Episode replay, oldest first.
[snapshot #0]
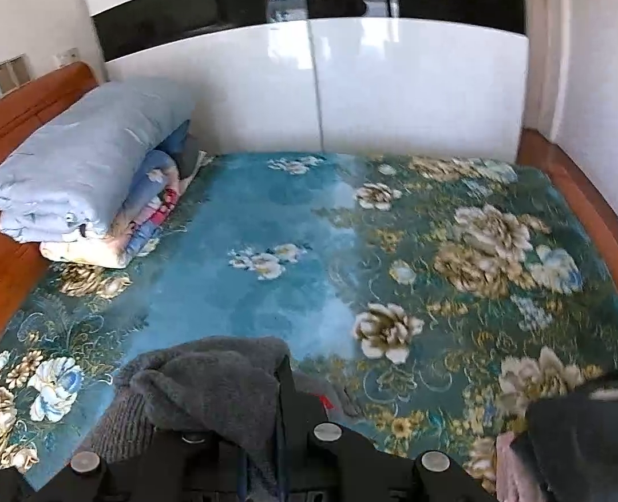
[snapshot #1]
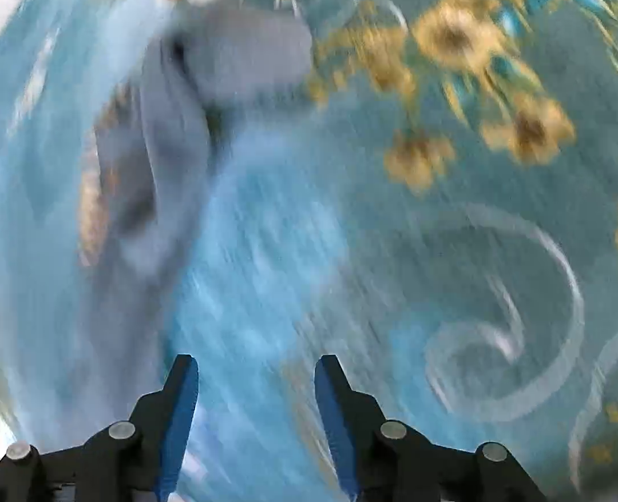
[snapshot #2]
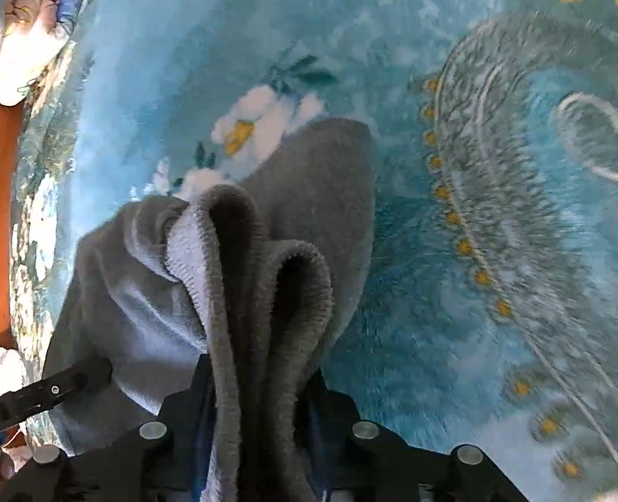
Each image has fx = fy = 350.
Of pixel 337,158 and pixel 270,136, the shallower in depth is pixel 337,158.
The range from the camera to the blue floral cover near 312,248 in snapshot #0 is 3 ft.
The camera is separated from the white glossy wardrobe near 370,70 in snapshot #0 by 5 ft.
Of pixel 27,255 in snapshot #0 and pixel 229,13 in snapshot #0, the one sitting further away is pixel 229,13 in snapshot #0.
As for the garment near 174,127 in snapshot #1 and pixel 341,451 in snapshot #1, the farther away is the garment near 174,127 in snapshot #1.
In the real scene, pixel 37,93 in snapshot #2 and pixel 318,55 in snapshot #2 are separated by 3 ft, point to point.
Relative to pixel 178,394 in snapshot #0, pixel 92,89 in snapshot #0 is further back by 4 ft.
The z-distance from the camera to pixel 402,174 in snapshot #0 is 4 ft.
